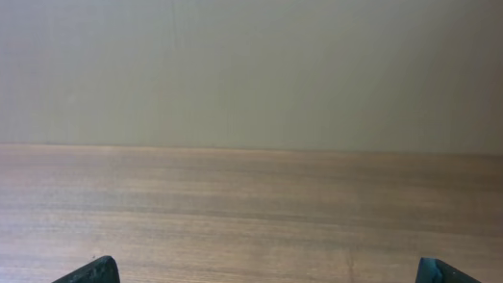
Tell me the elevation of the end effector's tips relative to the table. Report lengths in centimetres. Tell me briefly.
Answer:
The tool tip's height over the table is 18.6 centimeters.
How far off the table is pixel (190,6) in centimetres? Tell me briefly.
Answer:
Pixel (190,6) is 26.2 centimeters above the table.
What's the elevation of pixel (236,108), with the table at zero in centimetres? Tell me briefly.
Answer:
Pixel (236,108) is 8.3 centimeters above the table.
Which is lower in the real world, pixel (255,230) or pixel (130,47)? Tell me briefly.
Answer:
Of pixel (255,230) and pixel (130,47), pixel (255,230) is lower.
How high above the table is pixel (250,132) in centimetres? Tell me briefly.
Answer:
Measured up from the table, pixel (250,132) is at 3.4 centimeters.
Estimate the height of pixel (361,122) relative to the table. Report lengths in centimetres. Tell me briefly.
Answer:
Pixel (361,122) is 5.8 centimeters above the table.
